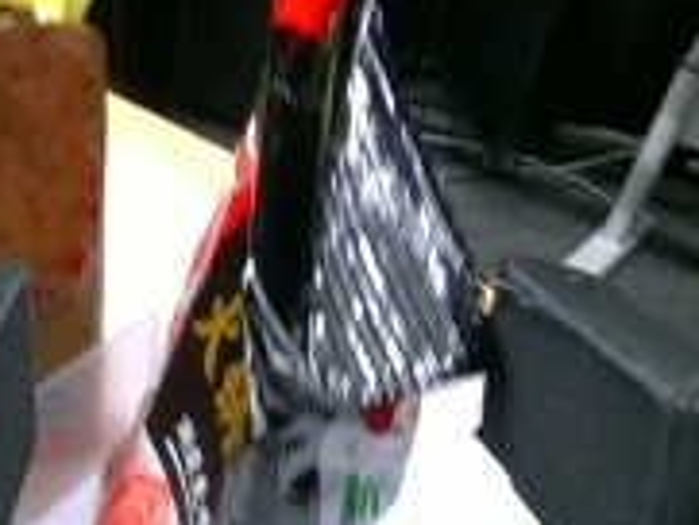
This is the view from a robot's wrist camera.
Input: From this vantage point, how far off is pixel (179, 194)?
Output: About 451 mm.
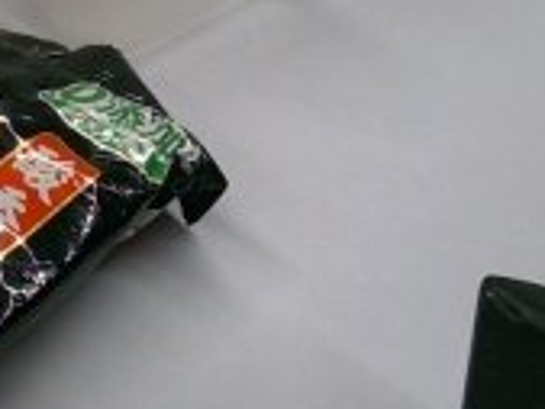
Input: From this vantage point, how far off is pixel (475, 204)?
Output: About 219 mm.
